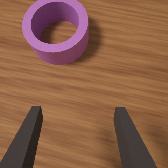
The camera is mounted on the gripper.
Exercise: find the lateral displacement from the fingertips to the roll of tape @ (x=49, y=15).
1) 5.2cm left
2) 5.2cm right
Answer:
1
Need depth of the roll of tape from the camera.
1) 7.2cm
2) 28.6cm
3) 14.4cm
Answer:
2
